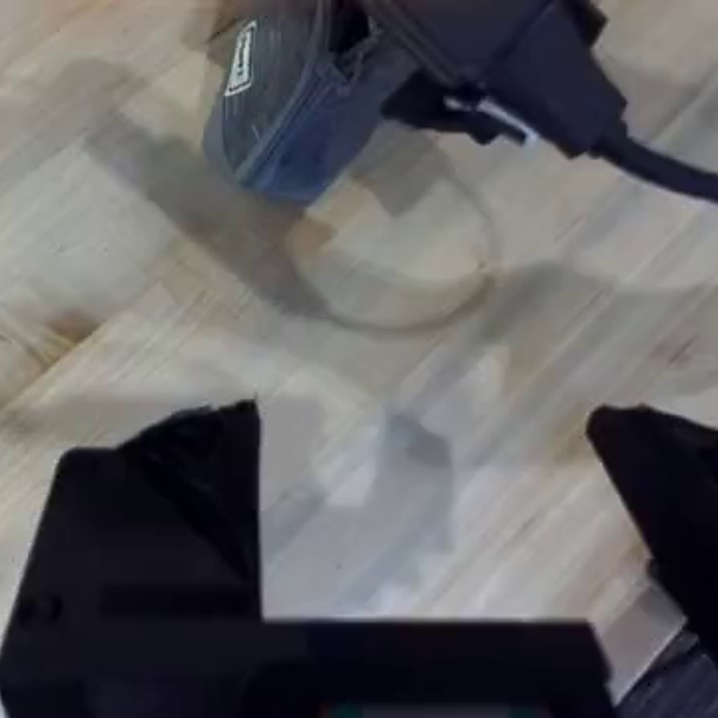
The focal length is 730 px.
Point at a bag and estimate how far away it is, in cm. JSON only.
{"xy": [318, 68], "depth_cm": 34.7}
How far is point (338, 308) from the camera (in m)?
0.426
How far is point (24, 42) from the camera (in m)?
0.418
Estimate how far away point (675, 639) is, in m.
0.432
